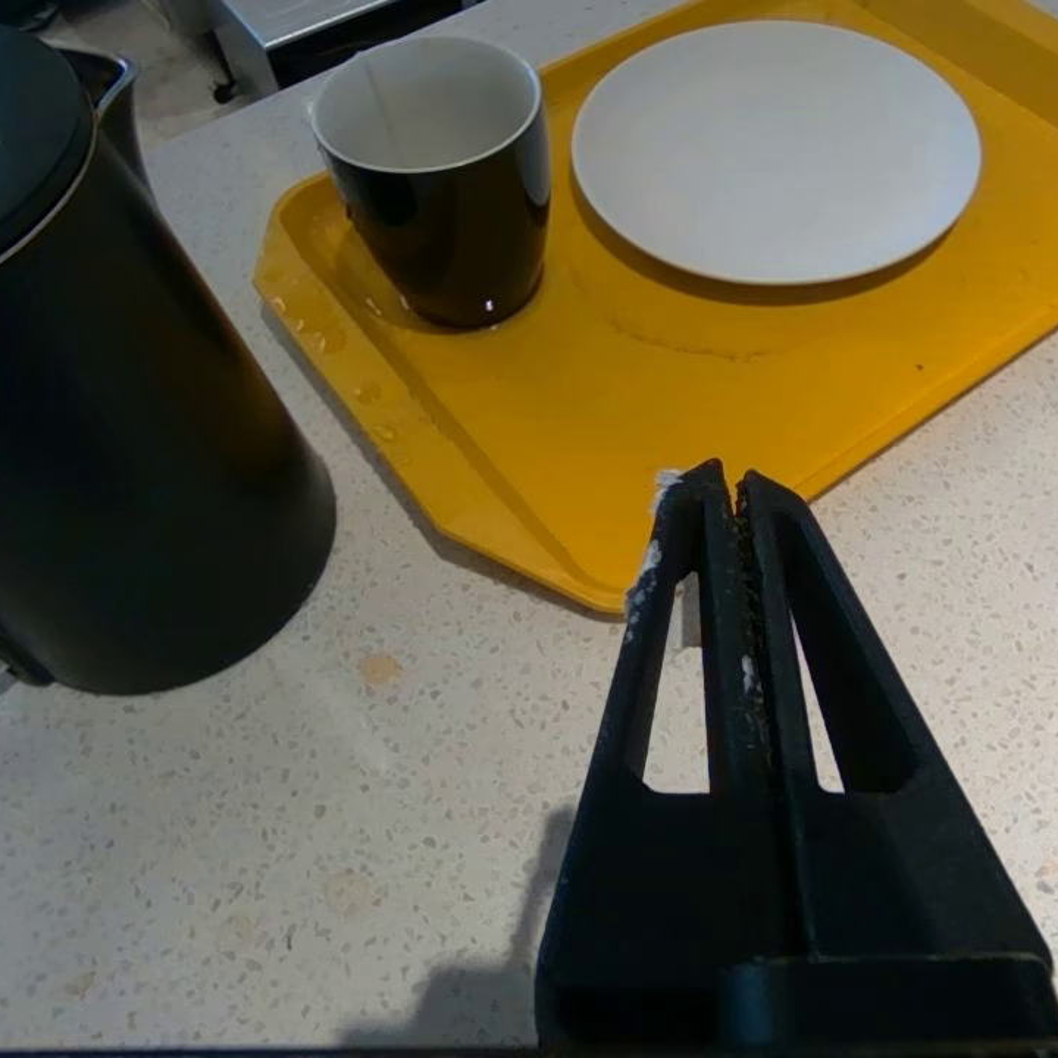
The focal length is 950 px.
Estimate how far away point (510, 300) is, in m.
0.43
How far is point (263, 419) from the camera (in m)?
0.34
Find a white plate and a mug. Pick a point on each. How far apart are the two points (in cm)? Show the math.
White plate: pixel (776, 144), depth ≈ 49.6 cm
Mug: pixel (429, 105), depth ≈ 41.3 cm
Difference in the image plane ≈ 16.4 cm
Depth difference = 49.6 − 41.3 = 8.3 cm
Total distance = √(difference in the image plane² + depth difference²) = √(16.4² + 8.3²) = 18.4 cm
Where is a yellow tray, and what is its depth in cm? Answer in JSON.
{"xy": [659, 369], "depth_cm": 42.8}
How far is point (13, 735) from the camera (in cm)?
34.7
